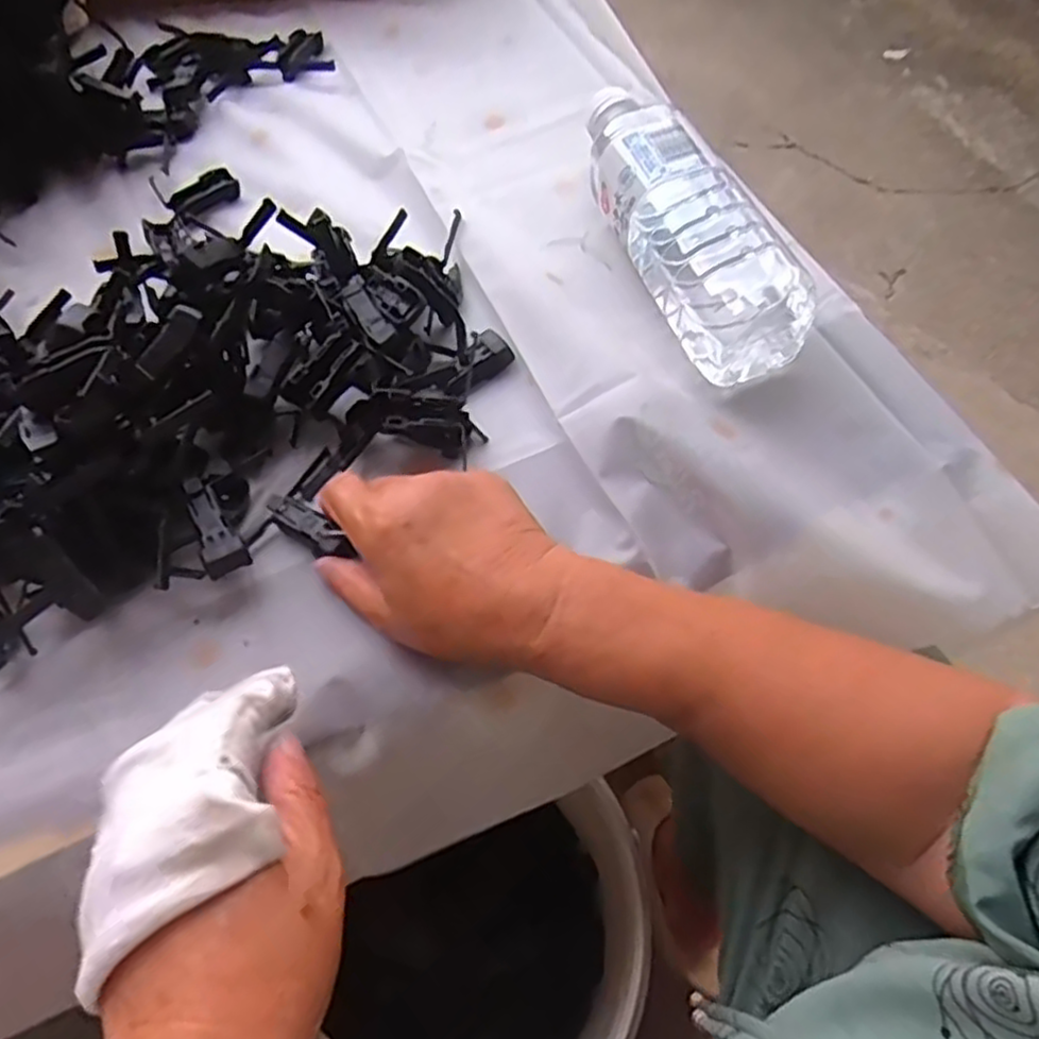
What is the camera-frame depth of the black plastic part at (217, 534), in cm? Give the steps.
Edge pixels: (190, 477), (232, 571)
True size across the line of sight ≈ 4.9 cm
Size in the image = sqrt((232 - 190)^2 + (571 - 477)^2) = 103 px
Focal length ≈ 740 px
Distance = focal length * true size / size in the image = 740 * 4.9 / 103 = 35.2 cm
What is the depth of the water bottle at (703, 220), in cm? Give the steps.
Edge pixels: (594, 100), (791, 362)
True size across the line of sight ≈ 18.5 cm
Size in the image = sqrt((791 - 594)^2 + (362 - 100)^2) = 328 px
Distance = focal length * true size / size in the image = 740 * 18.5 / 328 = 41.7 cm
